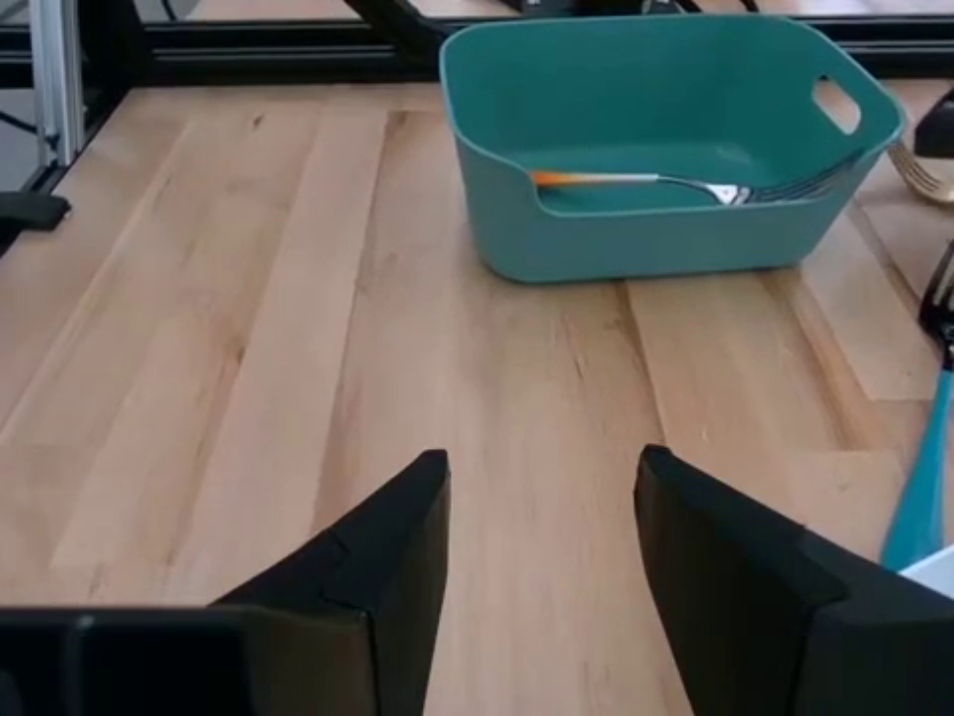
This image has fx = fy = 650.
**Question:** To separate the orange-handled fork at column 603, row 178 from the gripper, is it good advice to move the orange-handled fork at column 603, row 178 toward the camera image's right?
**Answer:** Yes.

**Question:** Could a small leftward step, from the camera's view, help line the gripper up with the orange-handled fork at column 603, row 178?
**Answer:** No.

